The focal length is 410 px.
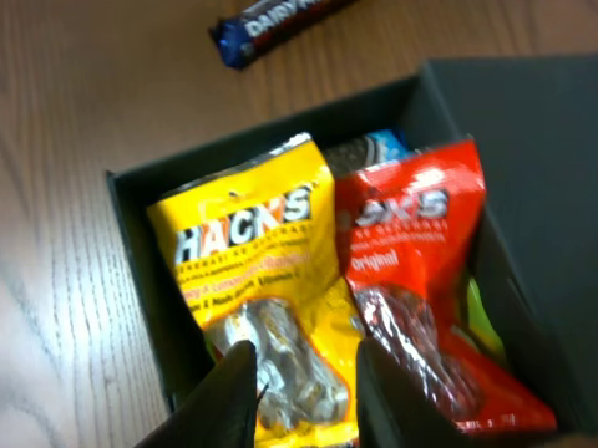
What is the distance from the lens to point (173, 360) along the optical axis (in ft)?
0.669

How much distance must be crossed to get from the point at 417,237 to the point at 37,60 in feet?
1.053

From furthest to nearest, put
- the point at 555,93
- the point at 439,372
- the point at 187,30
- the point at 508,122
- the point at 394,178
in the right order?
the point at 187,30, the point at 555,93, the point at 508,122, the point at 394,178, the point at 439,372

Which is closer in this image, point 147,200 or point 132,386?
point 147,200

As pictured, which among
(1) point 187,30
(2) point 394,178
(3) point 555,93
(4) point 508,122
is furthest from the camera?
(1) point 187,30

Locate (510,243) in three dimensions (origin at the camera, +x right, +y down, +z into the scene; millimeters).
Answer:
(107, 10, 202)

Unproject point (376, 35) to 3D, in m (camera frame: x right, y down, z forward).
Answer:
(0.060, -0.146, 0.310)

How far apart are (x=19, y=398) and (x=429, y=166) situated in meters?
0.304

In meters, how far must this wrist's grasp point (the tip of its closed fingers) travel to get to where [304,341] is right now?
0.101

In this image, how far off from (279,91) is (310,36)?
5.1cm

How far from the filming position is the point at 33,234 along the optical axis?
29.3cm

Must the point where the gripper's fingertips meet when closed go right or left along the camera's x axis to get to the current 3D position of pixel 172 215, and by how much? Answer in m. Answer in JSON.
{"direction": "left", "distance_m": 0.071}

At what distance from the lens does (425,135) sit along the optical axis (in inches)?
9.10

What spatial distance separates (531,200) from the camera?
21.9 centimetres

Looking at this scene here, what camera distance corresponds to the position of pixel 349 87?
0.303m

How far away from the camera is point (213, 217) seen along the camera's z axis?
0.718 feet

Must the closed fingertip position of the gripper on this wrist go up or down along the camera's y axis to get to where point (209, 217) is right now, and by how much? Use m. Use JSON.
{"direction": "up", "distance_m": 0.038}

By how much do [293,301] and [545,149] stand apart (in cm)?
17.5

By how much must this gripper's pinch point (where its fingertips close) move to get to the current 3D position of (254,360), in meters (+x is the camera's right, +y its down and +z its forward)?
(-0.011, -0.002, 0.000)

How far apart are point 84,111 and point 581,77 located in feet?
1.196

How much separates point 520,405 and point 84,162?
0.313m

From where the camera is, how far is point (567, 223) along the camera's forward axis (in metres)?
0.227

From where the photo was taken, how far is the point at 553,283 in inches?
8.14

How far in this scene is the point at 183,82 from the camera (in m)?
0.309

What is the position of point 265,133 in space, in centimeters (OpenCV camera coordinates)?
(-1.8, -4.8, 21.6)

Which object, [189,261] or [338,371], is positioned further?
[189,261]
